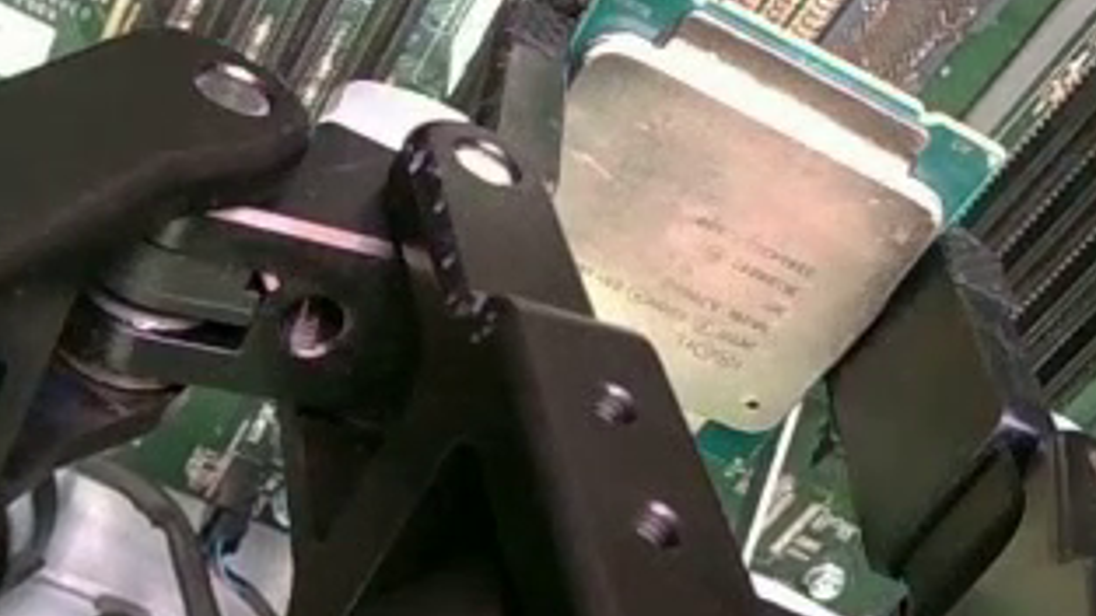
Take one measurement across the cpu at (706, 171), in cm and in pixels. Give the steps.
Actual size ≈ 4.5 cm
Opposite edges: (571, 54), (873, 316)
Size in the image = √((873 − 571)² + (316 − 54)²) = 400 px
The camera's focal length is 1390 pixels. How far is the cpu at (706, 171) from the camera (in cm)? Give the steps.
Distance from the camera = focal length × actual size / size in the image = 1390 × 4.5 / 400 = 15.6 cm
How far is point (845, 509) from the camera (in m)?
0.255
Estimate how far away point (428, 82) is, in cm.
20.4
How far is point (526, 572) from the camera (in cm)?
7.7
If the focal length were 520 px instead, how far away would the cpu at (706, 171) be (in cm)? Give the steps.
Distance from the camera = focal length × actual size / size in the image = 520 × 4.5 / 400 = 5.8 cm
